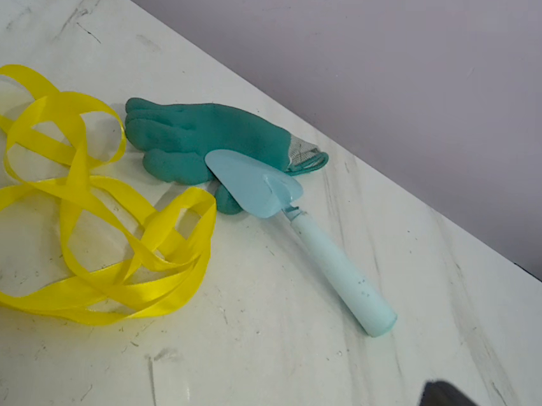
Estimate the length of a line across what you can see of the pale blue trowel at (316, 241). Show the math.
True size ~ 19.3 cm
Edges: (224, 149), (395, 319)
Apparent size = sqrt((395 - 224)**2 + (319 - 149)**2) = 241 px
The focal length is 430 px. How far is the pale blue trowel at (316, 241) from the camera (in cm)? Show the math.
Depth = focal length * true size / apparent size = 430 * 19.3 / 241 = 34.4 cm
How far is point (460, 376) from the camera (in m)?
0.338
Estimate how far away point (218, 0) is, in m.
0.567
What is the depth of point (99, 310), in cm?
26.8
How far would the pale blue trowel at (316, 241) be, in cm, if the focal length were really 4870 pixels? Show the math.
Depth = focal length * true size / apparent size = 4870 * 19.3 / 241 = 390.0 cm
